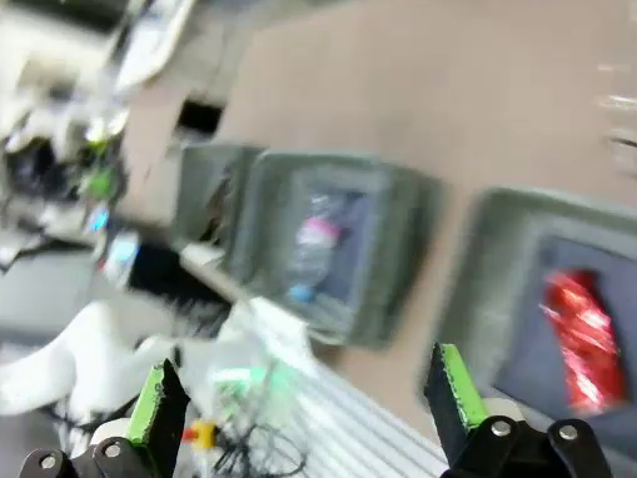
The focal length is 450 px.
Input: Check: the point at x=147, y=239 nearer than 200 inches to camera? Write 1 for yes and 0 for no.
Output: 1
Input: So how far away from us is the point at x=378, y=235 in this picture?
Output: That's 49.1 centimetres.
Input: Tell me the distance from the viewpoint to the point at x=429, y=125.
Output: 58.2 centimetres, roughly.
